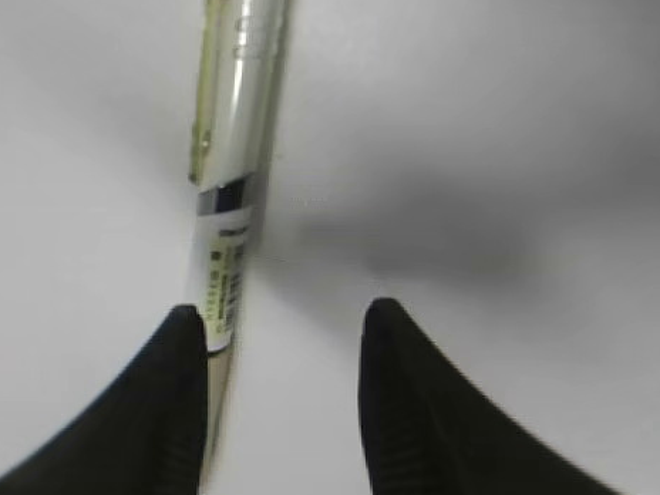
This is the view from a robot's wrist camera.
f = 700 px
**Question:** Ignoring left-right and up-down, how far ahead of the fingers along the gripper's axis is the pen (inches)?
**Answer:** Approximately 0.9 in.

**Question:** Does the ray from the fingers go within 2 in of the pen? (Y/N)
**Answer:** Y.

